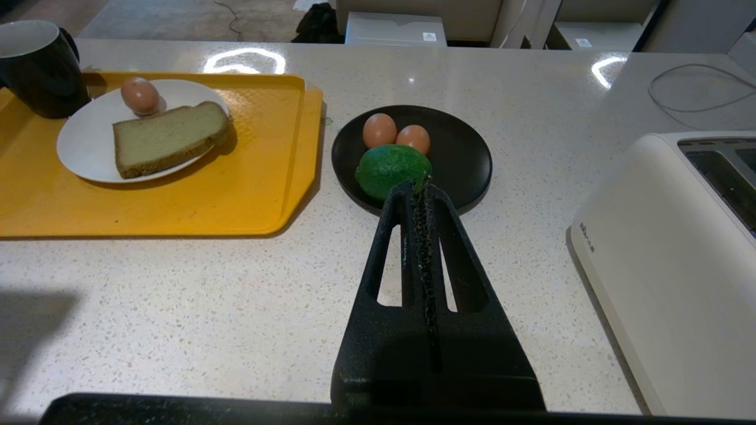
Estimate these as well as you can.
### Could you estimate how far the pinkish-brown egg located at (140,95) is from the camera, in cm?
48.9 cm

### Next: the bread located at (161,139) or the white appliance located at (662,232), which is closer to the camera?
the white appliance

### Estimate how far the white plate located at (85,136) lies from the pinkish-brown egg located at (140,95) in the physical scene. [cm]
8.4 cm

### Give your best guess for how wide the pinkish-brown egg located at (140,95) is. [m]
0.042 m

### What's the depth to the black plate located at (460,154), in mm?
498 mm

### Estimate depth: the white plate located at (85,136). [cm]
47.2 cm

